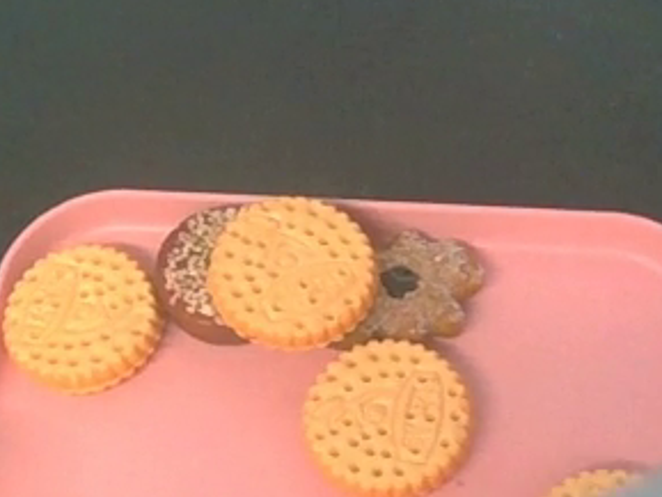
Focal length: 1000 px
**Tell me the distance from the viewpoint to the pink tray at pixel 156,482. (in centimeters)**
approximately 28.0 cm

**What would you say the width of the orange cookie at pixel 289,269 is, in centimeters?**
approximately 4.7 cm

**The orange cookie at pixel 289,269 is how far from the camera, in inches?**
approximately 11.0 in

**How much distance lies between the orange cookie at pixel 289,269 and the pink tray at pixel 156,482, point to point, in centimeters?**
approximately 7.1 cm

